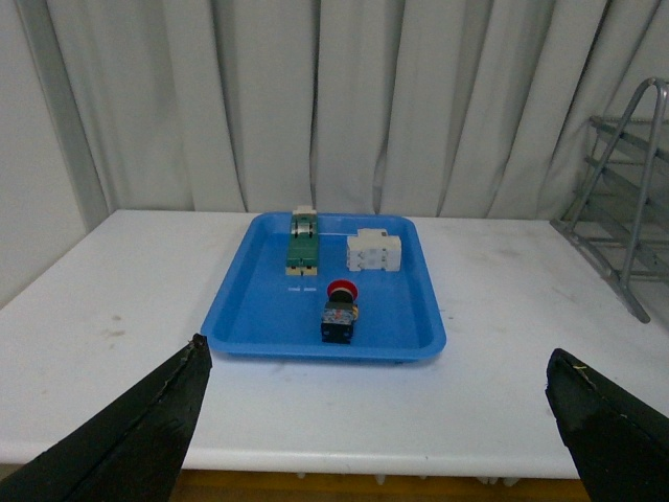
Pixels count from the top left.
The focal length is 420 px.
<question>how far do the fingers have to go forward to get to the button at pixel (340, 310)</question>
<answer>30.9 centimetres</answer>
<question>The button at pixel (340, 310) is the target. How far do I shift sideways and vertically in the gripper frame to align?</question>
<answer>left by 0.1 centimetres; down by 22.4 centimetres</answer>
